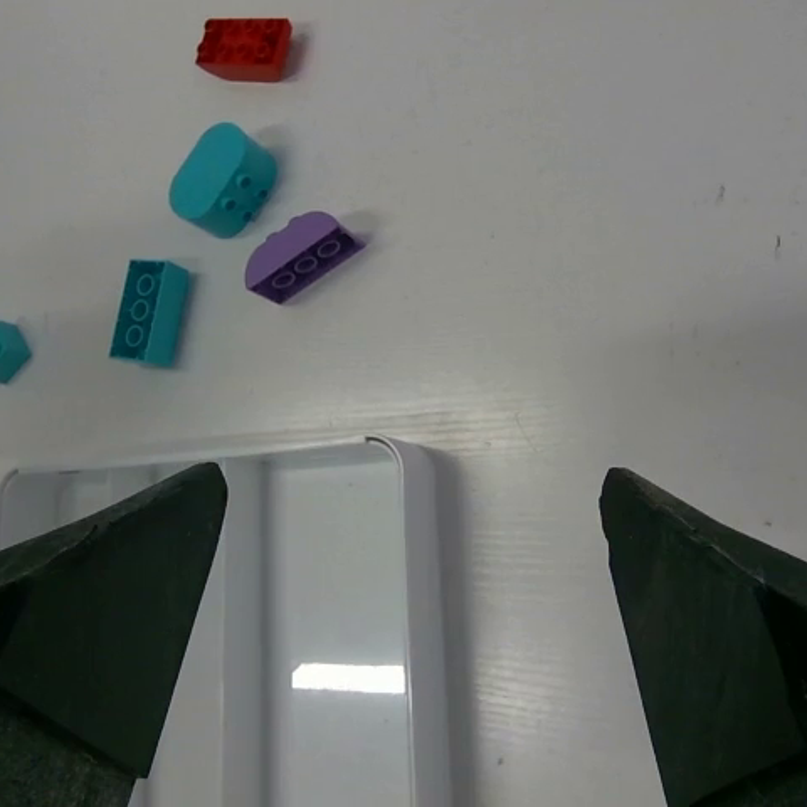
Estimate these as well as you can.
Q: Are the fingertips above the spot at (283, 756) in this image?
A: Yes.
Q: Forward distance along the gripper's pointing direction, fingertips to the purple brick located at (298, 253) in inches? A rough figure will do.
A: The forward distance from the fingertips along the gripper's axis to the purple brick located at (298, 253) is 8 inches.
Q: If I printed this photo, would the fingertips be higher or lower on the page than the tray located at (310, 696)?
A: In the photo, the fingertips appear higher than the tray located at (310, 696).
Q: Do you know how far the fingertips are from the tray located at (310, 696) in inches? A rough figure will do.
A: The tray sits 10 inches from the gripper's fingertips.
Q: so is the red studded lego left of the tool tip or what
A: Yes.
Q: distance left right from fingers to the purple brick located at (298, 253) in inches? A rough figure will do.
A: The arm's lateral step to align the jaws with the purple brick located at (298, 253) is 3 inches left.
